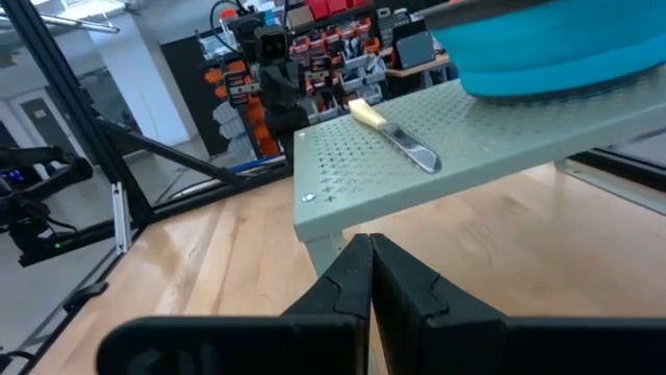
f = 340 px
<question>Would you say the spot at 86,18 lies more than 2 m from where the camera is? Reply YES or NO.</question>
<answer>YES</answer>
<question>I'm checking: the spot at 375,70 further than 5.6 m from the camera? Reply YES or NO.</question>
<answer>NO</answer>
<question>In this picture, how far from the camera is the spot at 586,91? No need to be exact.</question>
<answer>0.22 m</answer>
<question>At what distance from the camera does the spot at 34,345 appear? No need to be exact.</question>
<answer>0.44 m</answer>
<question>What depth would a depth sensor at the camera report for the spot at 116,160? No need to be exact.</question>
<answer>0.68 m</answer>
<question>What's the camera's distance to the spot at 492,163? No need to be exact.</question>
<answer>0.18 m</answer>
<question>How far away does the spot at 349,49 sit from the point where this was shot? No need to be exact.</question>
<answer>2.44 m</answer>
